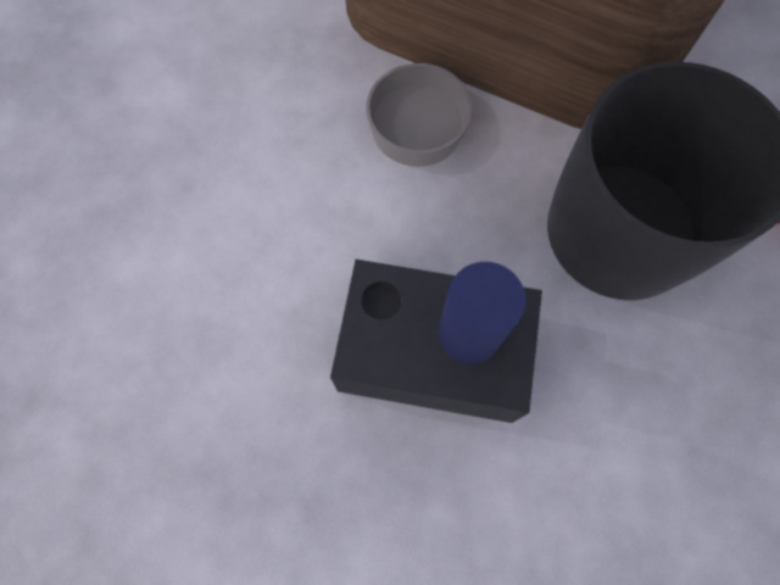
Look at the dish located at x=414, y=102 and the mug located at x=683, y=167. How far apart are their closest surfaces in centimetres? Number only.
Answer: 6
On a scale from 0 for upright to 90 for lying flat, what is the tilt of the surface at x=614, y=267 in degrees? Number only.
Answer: 3
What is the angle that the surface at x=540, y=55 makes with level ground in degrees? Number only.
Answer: 90
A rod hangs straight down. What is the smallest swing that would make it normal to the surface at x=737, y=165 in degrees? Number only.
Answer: 88
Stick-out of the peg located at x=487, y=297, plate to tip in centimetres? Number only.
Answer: 5
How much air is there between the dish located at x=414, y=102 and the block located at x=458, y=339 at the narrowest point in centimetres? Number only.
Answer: 8
